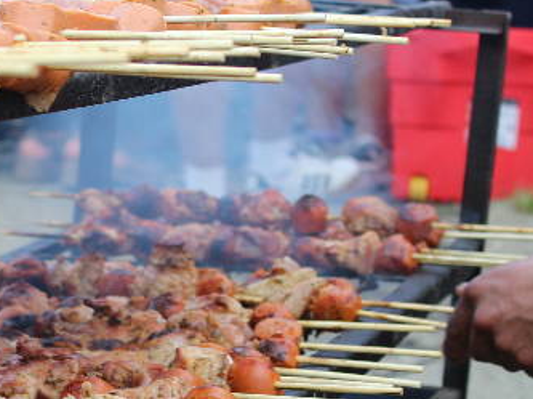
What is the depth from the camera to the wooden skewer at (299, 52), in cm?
262.5
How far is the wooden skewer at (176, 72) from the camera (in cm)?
210.4
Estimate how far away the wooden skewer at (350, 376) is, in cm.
296.5
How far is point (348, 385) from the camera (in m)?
2.853
